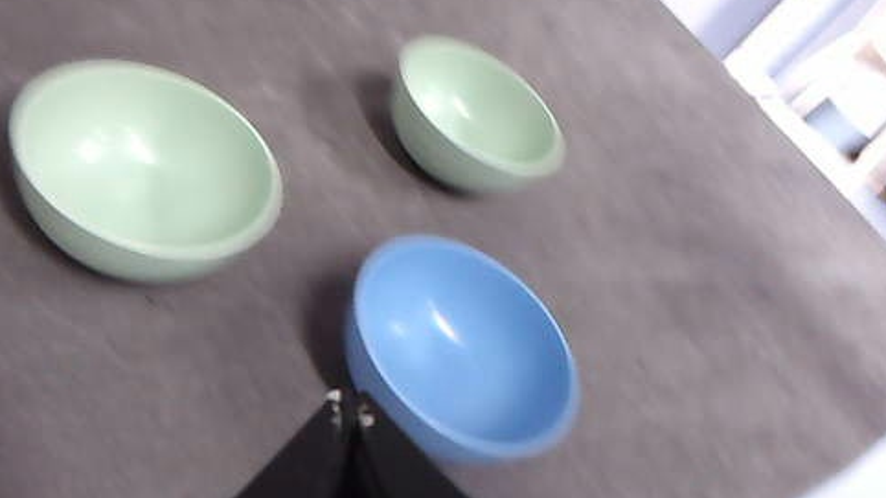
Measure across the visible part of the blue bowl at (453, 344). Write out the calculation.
Real size ≈ 13.6 cm
Edge pixels: (365, 264), (555, 443)
Size in pixels = √((555 - 365)² + (443 - 264)²) = 261 px
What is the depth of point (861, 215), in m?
0.953
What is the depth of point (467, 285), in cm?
51.0
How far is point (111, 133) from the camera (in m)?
0.472
